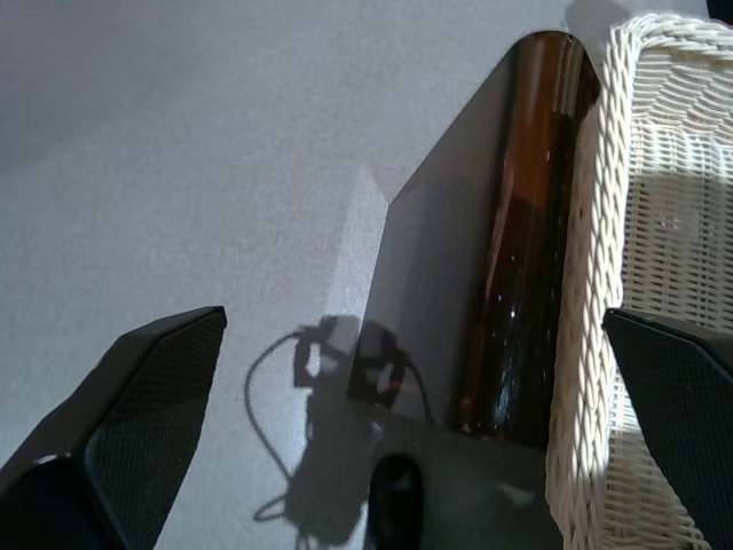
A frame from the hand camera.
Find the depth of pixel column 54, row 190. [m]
0.650 metres
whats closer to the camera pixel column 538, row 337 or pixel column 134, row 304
pixel column 538, row 337
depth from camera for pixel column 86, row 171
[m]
0.656 metres
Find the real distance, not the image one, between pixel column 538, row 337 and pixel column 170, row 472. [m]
0.216 metres
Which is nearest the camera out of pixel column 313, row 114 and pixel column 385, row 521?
pixel column 385, row 521
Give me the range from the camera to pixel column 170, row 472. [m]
0.083 metres
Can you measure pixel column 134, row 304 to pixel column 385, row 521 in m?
0.435 metres
